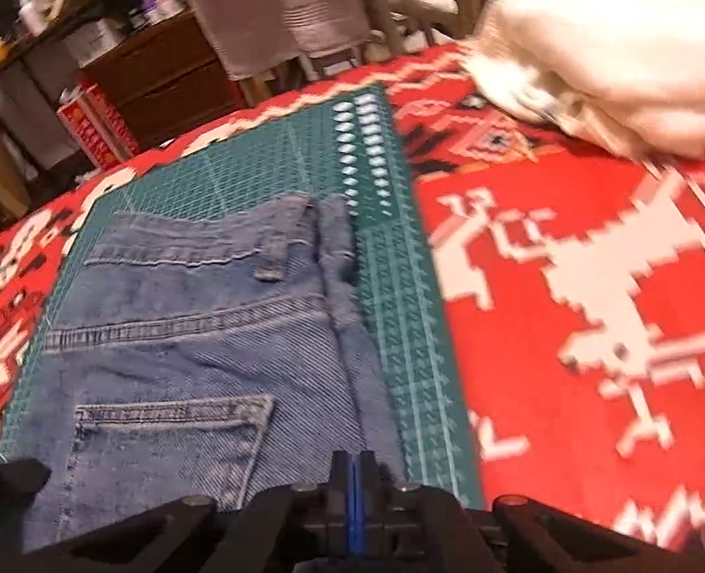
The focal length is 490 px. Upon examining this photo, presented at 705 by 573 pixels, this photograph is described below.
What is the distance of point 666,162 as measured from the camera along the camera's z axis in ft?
0.745

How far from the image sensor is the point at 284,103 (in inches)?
16.99

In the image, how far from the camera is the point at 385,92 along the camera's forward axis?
37.8 centimetres

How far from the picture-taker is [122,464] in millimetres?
194

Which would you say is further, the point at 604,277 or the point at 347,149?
the point at 347,149

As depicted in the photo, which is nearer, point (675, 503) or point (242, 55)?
point (675, 503)

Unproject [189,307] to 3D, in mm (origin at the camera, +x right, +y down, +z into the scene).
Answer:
(-83, 9, 240)

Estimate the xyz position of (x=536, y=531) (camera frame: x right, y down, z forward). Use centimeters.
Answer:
(3.1, 4.0, 7.1)

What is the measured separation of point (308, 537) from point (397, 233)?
0.617 feet

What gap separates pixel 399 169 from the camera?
0.293 metres

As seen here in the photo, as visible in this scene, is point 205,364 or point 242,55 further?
point 242,55

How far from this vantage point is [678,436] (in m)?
0.139

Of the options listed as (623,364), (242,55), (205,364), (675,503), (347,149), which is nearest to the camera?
(675,503)

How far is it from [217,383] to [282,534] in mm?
138

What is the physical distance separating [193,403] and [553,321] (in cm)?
15.7

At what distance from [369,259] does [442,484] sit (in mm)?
124

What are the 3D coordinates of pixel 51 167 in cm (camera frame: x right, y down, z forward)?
(-151.5, -64.6, 211.1)

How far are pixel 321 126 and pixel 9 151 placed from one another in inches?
97.71

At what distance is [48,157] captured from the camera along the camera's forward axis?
6.788 ft

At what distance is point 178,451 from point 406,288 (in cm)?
12.4

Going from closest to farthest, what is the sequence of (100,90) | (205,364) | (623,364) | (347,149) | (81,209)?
(623,364), (205,364), (347,149), (81,209), (100,90)

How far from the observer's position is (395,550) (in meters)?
0.086

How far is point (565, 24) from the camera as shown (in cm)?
22.3
